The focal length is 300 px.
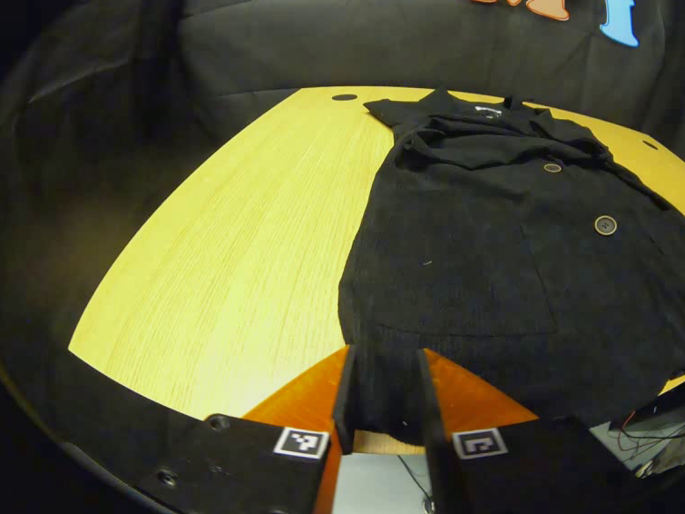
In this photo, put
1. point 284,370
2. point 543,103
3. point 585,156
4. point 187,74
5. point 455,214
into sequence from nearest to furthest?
point 284,370 → point 455,214 → point 585,156 → point 543,103 → point 187,74

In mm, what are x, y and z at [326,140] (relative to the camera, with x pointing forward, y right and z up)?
(358, -26, 176)

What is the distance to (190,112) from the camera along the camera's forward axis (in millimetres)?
728

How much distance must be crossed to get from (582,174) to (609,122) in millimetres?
712

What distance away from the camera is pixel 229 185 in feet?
0.95

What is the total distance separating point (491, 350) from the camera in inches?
5.21

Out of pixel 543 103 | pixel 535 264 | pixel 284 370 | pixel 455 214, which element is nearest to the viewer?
pixel 284 370

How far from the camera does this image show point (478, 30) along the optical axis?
1.487ft

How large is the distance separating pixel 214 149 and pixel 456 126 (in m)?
0.85

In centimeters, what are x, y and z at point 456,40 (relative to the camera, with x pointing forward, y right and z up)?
(49.5, 26.7, 63.3)

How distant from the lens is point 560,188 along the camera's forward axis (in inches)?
8.53

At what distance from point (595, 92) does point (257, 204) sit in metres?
0.95

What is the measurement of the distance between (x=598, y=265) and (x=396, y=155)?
21.2 centimetres

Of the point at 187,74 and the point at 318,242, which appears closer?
the point at 318,242

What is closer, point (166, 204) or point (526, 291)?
point (526, 291)

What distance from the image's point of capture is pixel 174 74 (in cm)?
61.2

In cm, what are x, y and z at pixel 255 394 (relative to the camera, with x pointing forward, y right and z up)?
(13.6, -5.0, -8.5)

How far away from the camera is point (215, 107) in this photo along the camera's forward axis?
0.73 m

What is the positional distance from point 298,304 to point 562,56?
36.47 inches

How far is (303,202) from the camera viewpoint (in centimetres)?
25.5

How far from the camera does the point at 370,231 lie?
207 millimetres

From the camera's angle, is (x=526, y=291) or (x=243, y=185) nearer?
(x=526, y=291)

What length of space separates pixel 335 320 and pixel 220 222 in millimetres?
149
